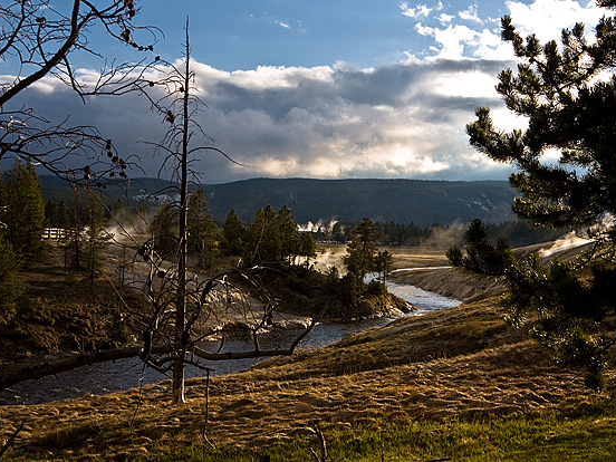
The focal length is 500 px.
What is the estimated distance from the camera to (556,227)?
835 centimetres

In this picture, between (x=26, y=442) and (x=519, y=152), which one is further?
(x=26, y=442)

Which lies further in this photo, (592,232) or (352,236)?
(352,236)

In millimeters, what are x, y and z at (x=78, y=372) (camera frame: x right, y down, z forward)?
(-12602, 7797, 28232)

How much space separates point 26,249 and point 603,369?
52.2 meters

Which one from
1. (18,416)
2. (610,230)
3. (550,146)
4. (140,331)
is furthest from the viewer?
(18,416)

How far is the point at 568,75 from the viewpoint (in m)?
8.73

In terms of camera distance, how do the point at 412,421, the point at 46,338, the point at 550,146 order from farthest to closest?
1. the point at 46,338
2. the point at 412,421
3. the point at 550,146

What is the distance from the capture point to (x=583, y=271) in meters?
8.45

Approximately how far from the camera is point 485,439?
1079cm

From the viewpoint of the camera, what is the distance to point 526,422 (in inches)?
458

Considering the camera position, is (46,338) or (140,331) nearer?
(140,331)

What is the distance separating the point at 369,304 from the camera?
5667 centimetres

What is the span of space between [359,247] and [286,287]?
11081 mm

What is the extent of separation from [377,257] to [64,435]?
57.9 metres

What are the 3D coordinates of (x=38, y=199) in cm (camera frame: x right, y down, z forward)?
(-2440, -288, 4669)

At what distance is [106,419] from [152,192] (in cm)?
981

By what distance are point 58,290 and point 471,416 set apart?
4079 centimetres

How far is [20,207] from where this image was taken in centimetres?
3633

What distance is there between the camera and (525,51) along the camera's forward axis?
30.8 ft

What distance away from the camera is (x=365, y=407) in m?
14.0

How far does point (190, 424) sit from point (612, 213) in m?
11.8

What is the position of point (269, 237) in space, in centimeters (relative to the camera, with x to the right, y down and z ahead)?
(-445, 74, 5900)
